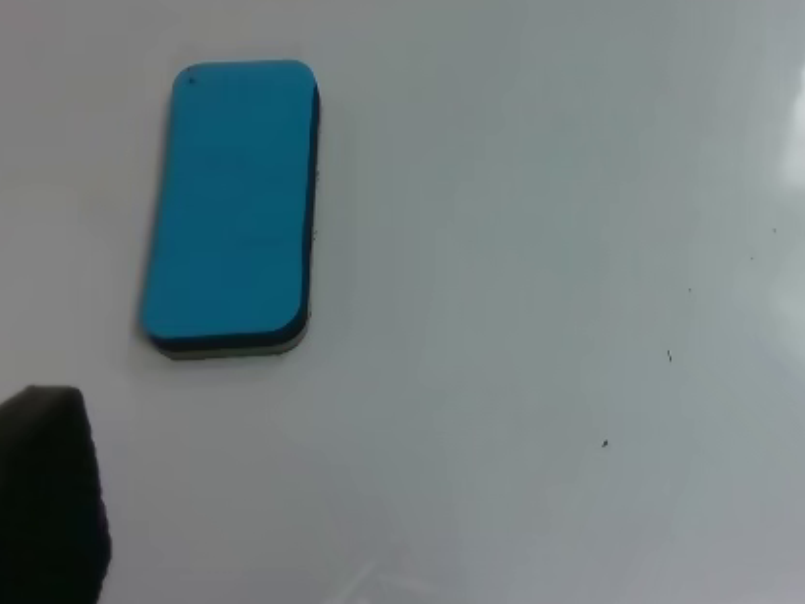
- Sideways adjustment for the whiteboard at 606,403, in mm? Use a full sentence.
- The left-right offset of the whiteboard at 606,403 with respect to the end effector is 12mm to the right.
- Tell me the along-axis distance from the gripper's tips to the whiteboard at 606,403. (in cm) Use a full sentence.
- In the pointing direction, the distance still to close between the jaws and the whiteboard at 606,403 is 21.8cm.
